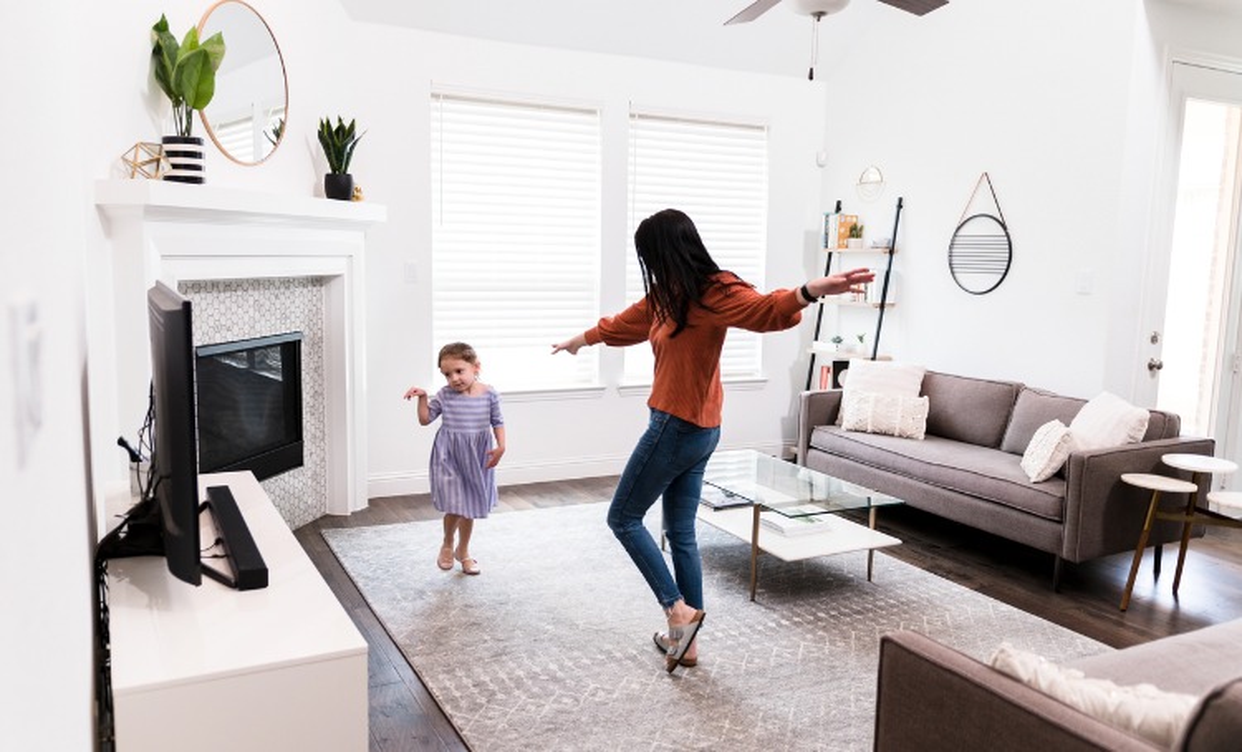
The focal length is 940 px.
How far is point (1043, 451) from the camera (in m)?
3.99
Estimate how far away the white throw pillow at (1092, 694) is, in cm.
157.2
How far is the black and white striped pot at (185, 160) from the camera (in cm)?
332.0
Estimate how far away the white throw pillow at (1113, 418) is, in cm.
402.3
